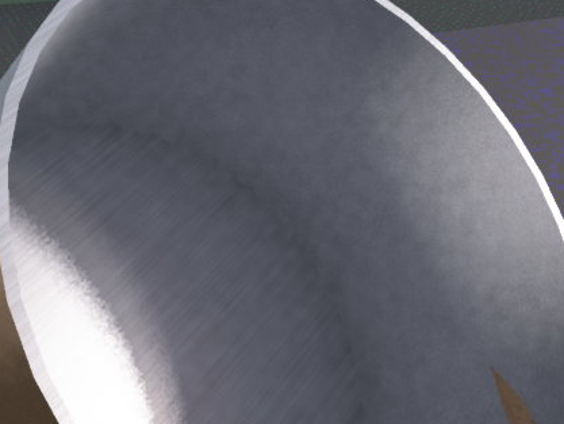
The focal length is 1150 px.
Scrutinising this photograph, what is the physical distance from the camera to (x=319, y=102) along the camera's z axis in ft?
1.13

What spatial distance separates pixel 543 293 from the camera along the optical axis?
0.32 metres

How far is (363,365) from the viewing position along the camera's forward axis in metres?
0.38

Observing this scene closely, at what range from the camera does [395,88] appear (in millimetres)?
332

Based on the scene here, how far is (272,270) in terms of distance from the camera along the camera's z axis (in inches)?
14.69

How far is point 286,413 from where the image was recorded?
0.35 metres

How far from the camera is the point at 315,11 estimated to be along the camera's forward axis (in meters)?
0.32

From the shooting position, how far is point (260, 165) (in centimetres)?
37.2

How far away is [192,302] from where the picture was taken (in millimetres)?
349
